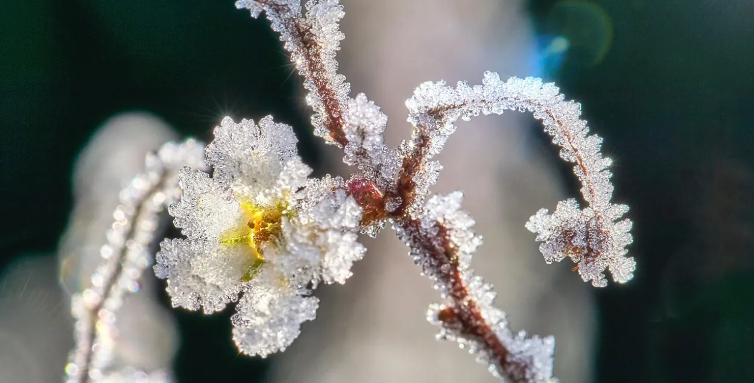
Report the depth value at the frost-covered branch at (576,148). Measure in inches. 1.4 inches
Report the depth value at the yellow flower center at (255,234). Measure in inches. 1.5 inches
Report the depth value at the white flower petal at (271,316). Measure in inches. 1.3 inches
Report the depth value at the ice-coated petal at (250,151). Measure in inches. 1.4 inches
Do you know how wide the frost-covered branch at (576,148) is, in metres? 0.013 metres
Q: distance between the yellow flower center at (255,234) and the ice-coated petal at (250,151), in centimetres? 0.6 centimetres
